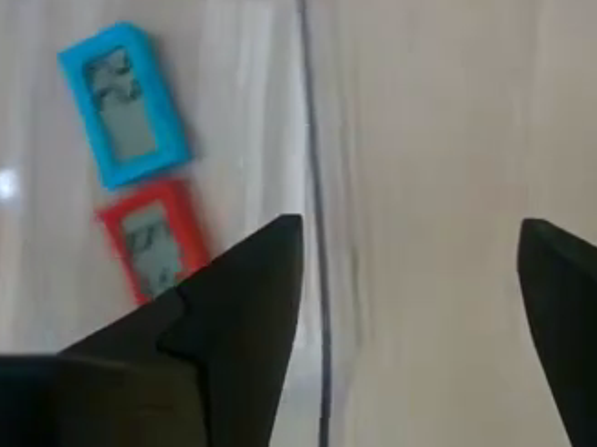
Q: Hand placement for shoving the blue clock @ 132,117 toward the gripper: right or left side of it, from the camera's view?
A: left
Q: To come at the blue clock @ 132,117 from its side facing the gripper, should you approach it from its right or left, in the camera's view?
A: right
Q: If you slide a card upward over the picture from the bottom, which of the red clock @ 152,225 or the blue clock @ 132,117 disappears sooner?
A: the red clock
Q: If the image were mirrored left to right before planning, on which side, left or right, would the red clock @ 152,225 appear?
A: right
